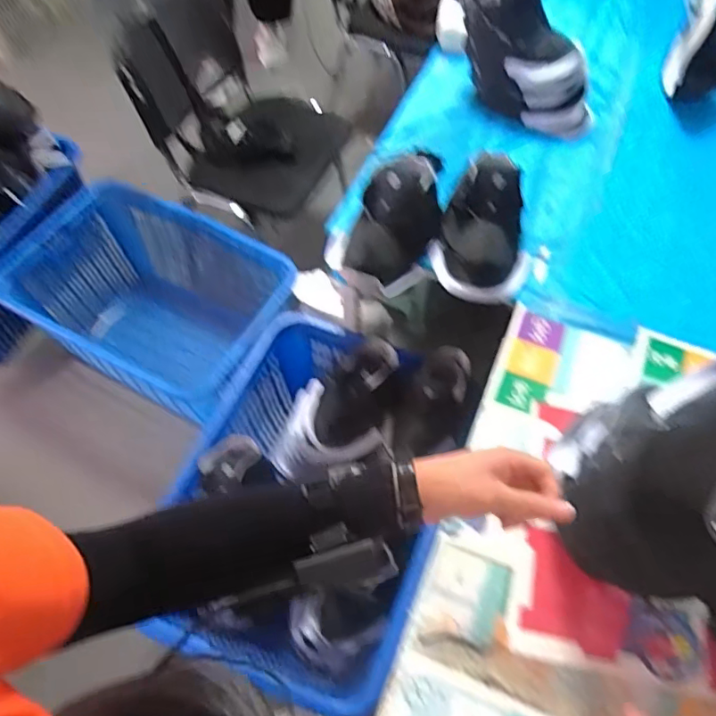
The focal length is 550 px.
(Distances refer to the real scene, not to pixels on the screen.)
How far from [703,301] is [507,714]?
83.2cm

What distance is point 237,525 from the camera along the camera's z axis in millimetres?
468

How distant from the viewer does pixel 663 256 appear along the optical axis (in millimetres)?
1131

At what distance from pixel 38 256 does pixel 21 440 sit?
559mm

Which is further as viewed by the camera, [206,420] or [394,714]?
[206,420]

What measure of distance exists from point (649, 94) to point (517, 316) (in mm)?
792

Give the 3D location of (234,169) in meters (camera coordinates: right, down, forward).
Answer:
(-0.377, -0.573, 1.712)

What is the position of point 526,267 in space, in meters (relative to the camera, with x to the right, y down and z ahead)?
(0.337, -0.181, 1.094)

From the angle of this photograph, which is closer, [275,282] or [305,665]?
[305,665]

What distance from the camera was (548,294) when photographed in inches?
42.47

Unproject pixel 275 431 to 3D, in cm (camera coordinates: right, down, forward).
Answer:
(-24.2, 21.6, 160.7)

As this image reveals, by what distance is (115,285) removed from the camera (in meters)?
1.881

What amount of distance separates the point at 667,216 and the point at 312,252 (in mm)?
1074

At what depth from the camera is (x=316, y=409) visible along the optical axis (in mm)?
1397

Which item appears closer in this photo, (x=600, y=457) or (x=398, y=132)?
(x=600, y=457)

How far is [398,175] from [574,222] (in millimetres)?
438

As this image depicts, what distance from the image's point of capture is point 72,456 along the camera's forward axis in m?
1.710

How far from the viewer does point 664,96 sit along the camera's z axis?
137.1 centimetres

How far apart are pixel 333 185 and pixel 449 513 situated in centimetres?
140.5

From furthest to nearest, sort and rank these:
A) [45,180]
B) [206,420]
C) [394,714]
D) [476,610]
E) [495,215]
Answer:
[45,180]
[206,420]
[495,215]
[476,610]
[394,714]

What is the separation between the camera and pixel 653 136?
4.369 feet

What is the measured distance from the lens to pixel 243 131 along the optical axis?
1.683m

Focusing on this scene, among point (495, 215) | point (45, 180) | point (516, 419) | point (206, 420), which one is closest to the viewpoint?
point (516, 419)
